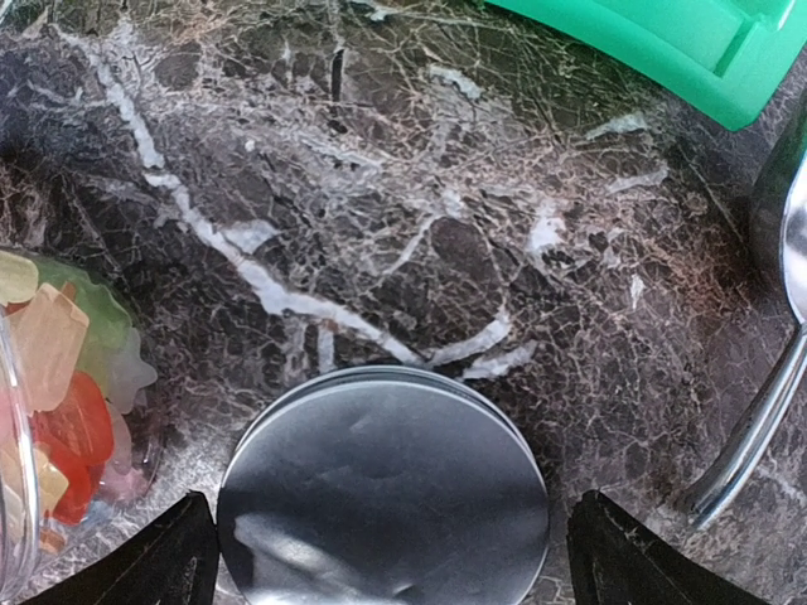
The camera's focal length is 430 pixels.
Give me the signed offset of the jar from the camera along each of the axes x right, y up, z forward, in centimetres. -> -6.3, -2.5, 6.9
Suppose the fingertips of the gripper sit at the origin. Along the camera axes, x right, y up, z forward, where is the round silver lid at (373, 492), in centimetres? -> -0.4, 1.0, -0.5
